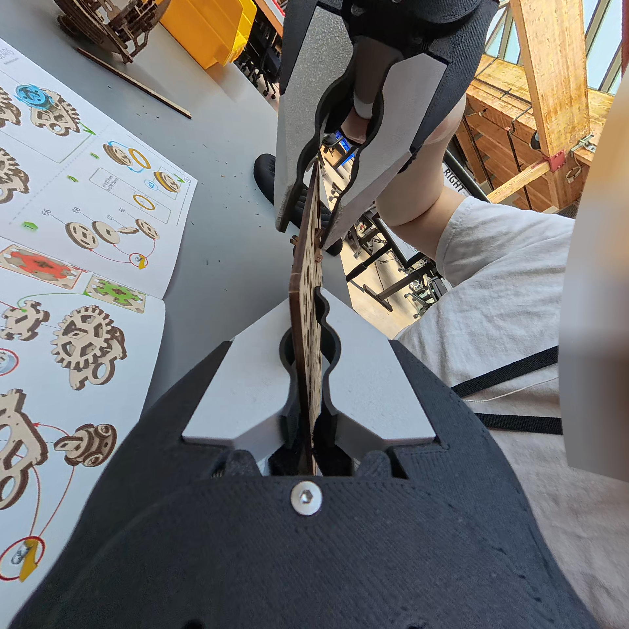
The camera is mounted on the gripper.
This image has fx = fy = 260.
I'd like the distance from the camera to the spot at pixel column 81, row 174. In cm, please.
16.5cm
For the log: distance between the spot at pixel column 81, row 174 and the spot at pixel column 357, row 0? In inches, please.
7.1in
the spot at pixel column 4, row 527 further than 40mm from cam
Yes
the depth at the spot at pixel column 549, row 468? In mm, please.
241mm
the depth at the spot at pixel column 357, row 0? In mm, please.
123mm
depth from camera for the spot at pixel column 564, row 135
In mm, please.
4129mm
